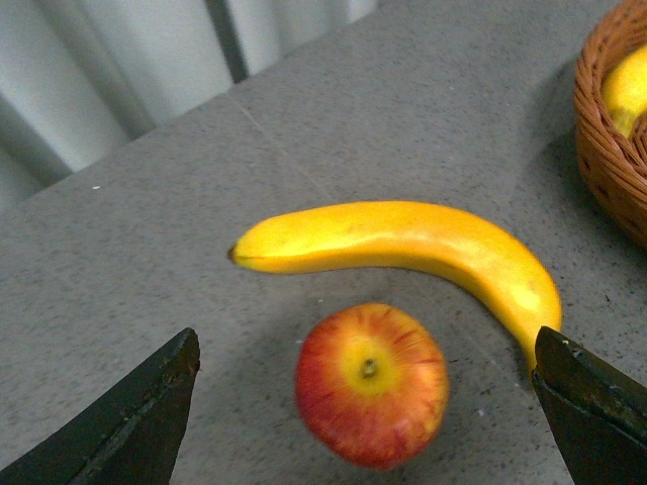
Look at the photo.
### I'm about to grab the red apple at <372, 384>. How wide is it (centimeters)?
6.1 centimetres

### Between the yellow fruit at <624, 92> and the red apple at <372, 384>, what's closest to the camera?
the red apple

